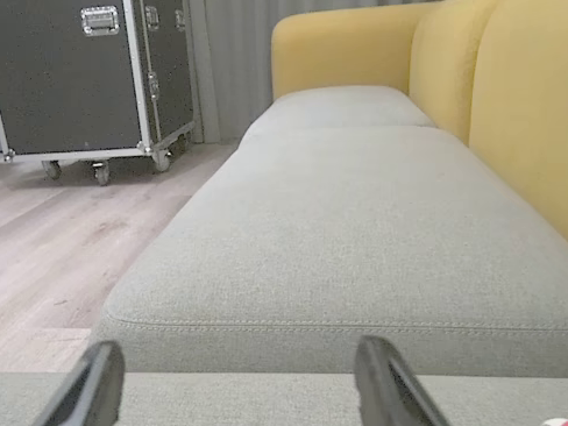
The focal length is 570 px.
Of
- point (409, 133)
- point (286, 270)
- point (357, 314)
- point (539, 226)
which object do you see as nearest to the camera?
point (357, 314)

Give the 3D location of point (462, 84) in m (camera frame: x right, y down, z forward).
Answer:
(0.455, -0.323, 1.596)

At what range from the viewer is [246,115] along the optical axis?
12.188 ft

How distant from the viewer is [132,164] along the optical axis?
3.010 metres

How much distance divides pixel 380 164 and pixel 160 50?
80.42 inches

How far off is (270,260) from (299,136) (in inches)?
31.29

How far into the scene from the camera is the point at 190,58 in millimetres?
3489

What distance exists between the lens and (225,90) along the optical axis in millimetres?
3693

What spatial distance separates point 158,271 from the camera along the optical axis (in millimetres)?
646

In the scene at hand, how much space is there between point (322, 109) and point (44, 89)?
1.369 m

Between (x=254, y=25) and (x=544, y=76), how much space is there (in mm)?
2800

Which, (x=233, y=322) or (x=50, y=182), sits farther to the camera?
(x=50, y=182)

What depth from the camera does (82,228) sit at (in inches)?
81.36

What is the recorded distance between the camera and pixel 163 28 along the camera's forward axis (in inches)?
115.91

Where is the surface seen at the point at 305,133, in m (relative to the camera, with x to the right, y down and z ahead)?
(0.049, -0.190, 1.467)

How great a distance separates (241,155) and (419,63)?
1287mm

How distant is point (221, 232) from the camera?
0.733 meters

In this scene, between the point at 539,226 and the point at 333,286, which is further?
the point at 539,226

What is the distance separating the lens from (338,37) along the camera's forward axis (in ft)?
8.898

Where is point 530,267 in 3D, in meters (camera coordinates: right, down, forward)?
(0.255, 0.058, 0.619)

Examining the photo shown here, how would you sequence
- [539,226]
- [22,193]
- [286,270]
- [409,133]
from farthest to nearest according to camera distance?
[22,193], [409,133], [539,226], [286,270]

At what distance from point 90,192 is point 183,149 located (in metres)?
0.921

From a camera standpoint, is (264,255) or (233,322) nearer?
(233,322)
